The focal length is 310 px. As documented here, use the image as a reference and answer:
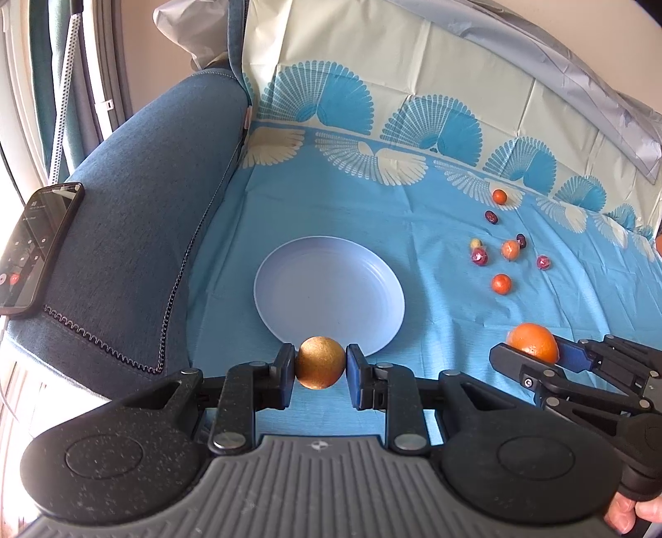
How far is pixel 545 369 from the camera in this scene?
0.135 m

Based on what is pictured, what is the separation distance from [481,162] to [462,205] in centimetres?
21.0

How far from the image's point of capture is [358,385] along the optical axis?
0.348 feet

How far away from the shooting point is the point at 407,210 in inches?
22.54

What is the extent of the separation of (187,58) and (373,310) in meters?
0.891

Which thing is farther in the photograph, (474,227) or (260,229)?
(474,227)

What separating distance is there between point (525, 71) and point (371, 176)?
1.722 feet

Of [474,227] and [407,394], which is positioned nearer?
[407,394]

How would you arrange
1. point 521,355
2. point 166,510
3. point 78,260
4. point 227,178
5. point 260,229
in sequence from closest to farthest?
point 166,510 < point 521,355 < point 78,260 < point 260,229 < point 227,178

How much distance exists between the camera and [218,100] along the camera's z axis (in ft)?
1.618

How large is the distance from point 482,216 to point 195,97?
632 mm

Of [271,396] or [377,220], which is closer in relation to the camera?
[271,396]

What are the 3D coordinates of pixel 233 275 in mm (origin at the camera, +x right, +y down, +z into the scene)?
(-119, -2, 405)

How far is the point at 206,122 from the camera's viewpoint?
440 mm

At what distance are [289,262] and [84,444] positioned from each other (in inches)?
15.38

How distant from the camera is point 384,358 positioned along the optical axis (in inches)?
14.77

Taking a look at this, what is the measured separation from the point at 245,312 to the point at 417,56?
0.645 metres

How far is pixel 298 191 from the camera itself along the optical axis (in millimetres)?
557

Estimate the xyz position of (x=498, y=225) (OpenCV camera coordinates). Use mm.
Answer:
(388, -113, 594)

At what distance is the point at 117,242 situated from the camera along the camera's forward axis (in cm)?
24.9

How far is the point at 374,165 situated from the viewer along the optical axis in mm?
651

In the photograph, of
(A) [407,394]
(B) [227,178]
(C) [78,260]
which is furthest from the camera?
(B) [227,178]

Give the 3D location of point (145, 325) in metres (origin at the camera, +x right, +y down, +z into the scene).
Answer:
(-0.173, 0.048, 0.265)
